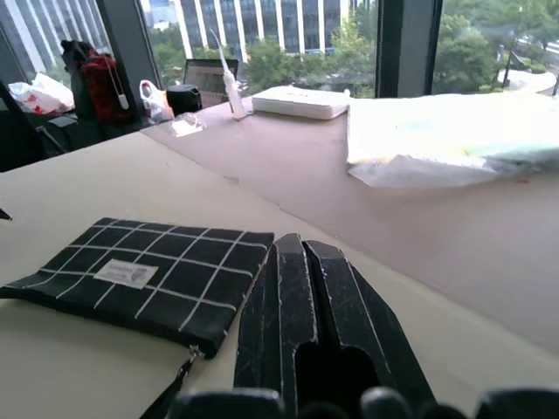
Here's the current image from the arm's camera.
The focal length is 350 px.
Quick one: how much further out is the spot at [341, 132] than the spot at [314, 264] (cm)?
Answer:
44.7 cm more distance.
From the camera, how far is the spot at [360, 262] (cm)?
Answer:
It's 26.8 cm away.
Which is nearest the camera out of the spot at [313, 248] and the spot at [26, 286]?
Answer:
The spot at [313, 248] sits closer.
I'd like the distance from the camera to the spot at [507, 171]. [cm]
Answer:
That's 34.5 cm.
